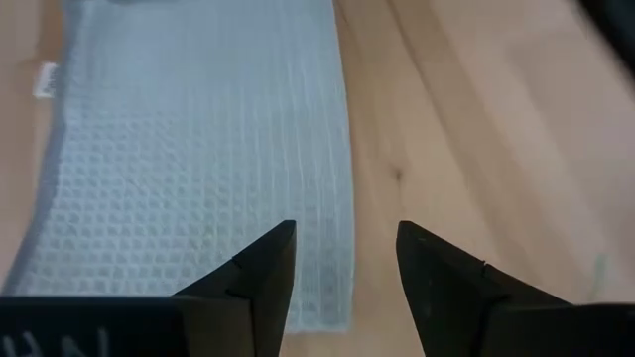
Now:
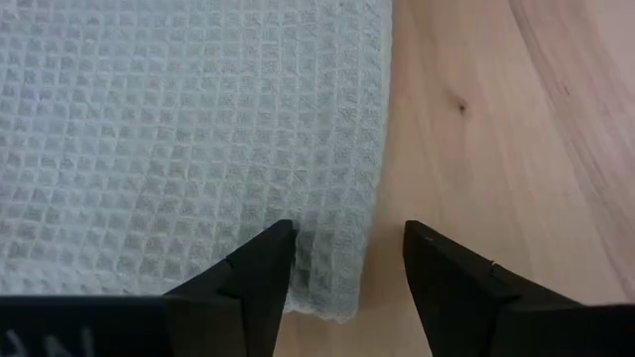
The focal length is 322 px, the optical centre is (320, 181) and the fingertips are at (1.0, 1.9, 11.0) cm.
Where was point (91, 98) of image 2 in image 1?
[139, 182]
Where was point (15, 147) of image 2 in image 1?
[86, 223]
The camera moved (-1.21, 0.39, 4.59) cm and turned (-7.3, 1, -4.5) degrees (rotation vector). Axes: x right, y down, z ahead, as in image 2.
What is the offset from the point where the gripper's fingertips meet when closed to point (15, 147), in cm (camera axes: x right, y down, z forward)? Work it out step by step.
In image 1: (86, 223)
Lens distortion: small
Corrected for the turn = (86, 223) rotated by (7.3, -1, 4.5) degrees = (77, 163)
Shift in x = 77 − 15 = 62 px
Pixels from centre = 77 − 320 = -243 px
Depth = (focal length × move right − pixels from centre × move ahead) / shift = (322 × (-1.21) − (-243) × 4.59) / 62 = (-389.62 − (-1115.37)) / 62 = 725.75 / 62 = 11.7 cm
Right of the camera = (x − centre x) × depth / focal length = (15 − 320) × 11.7 / 322 = -11.1 cm
Down from the camera = (y − centre y) × depth / focal length = (147 − 181) × 11.7 / 322 = -1.2 cm
Offset = (right, down, depth) − fingertips = (-11.1, -1.2, 11.7) − (1.0, 1.9, 11.0) = (-12.1, -3.1, 0.7) cm
Would the fingertips close on that exact spot? no
